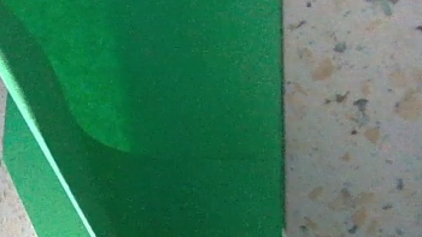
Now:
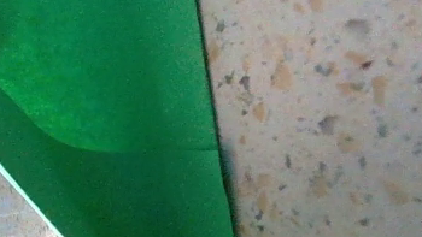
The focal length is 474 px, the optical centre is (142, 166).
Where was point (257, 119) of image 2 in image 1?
[369, 141]
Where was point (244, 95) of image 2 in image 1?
[356, 116]
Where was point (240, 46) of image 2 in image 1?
[362, 70]
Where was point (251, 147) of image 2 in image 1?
[355, 165]
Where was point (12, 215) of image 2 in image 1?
out of view
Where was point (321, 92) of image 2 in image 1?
out of view
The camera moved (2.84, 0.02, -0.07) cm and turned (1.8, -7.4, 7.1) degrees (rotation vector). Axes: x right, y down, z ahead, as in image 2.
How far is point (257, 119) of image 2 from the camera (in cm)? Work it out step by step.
Same point in image 1: (369, 141)
Lens distortion: small
With the camera's turn undone = (369, 141) rotated by (-1.8, 7.4, -7.1) degrees = (445, 121)
Shift in x = 445 − 257 = 188 px
Pixels from centre = 445 − 142 = 303 px
Depth = (focal length × move right − pixels from centre × move ahead) ÷ shift = (474 × 2.84 − 303 × (-0.07)) ÷ 188 = (1346.16 − (-21.21)) ÷ 188 = 1367.37 ÷ 188 = 7.3 cm
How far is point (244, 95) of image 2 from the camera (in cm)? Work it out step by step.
Same point in image 1: (356, 116)
Lens distortion: small
With the camera's turn undone = (356, 116) rotated by (-1.8, 7.4, -7.1) degrees = (426, 96)
Shift in x = 426 − 244 = 182 px
Pixels from centre = 426 − 142 = 284 px
Depth = (focal length × move right − pixels from centre × move ahead) ÷ shift = (474 × 2.84 − 284 × (-0.07)) ÷ 182 = (1346.16 − (-19.88)) ÷ 182 = 1366.04 ÷ 182 = 7.5 cm
